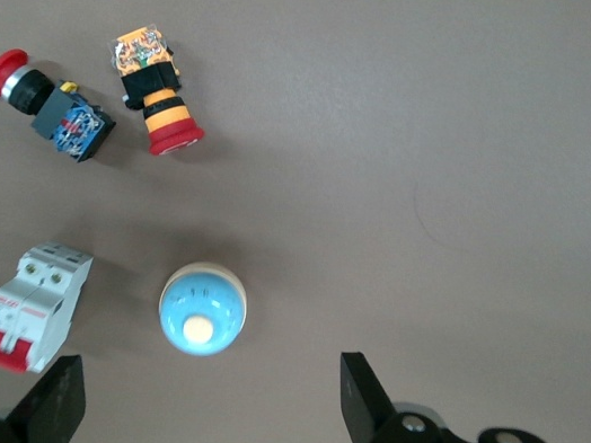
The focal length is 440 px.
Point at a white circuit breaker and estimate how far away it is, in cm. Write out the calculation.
Position in the image: (29, 308)
Endpoints: (12, 370), (54, 243)
Apparent size = √((54 − 12)² + (370 − 243)²) = 134 px
Real size ≈ 8.8 cm
Distance from the camera = focal length × real size ÷ apparent size = 440 × 8.8 ÷ 134 = 28.9 cm
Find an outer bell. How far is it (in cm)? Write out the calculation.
Position in the image: (202, 312)
Endpoints: (203, 264), (203, 355)
Apparent size = 355 − 264 = 91 px
Real size ≈ 6.3 cm
Distance from the camera = focal length × real size ÷ apparent size = 440 × 6.3 ÷ 91 = 30.5 cm
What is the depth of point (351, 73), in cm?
29.8
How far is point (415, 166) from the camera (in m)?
0.308
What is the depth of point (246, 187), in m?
0.313
